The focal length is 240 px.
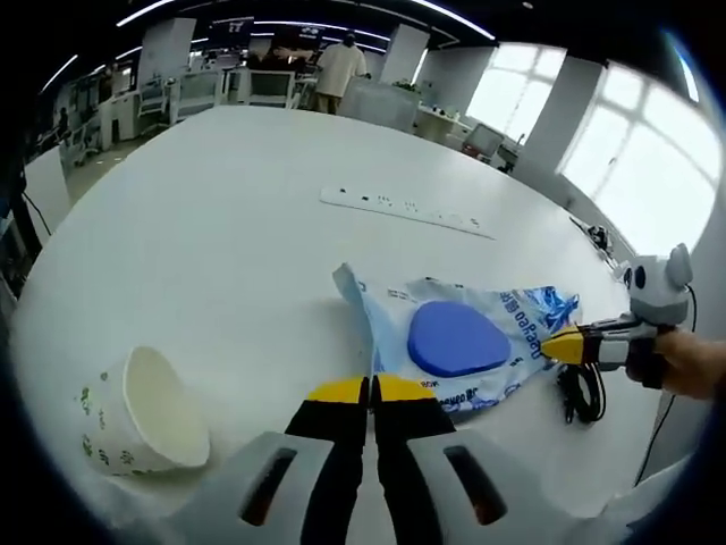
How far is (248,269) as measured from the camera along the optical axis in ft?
0.610

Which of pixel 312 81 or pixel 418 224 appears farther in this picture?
pixel 312 81

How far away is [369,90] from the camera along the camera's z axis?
115.2 cm

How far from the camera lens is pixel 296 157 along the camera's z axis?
0.362 metres

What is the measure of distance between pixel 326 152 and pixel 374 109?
1108 mm

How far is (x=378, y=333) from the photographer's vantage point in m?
0.147

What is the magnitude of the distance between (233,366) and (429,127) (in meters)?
3.414

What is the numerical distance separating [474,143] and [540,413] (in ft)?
9.853

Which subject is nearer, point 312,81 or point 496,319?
point 496,319

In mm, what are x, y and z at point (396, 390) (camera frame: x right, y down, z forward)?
(11, 52, 94)

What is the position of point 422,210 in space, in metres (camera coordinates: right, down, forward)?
(0.077, -0.089, 0.346)

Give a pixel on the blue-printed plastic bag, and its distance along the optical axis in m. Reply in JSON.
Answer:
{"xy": [459, 346], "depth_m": 0.165}

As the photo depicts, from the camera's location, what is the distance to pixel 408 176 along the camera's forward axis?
0.432 meters

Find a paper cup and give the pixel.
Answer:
(136, 409)

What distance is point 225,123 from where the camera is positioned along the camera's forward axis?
43.3 cm

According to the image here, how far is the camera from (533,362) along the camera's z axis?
7.24 inches

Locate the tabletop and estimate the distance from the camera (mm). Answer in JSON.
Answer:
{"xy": [227, 216], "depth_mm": 221}

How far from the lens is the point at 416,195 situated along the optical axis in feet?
1.233

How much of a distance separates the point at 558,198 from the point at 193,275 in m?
2.842

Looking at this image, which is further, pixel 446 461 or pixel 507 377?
pixel 507 377
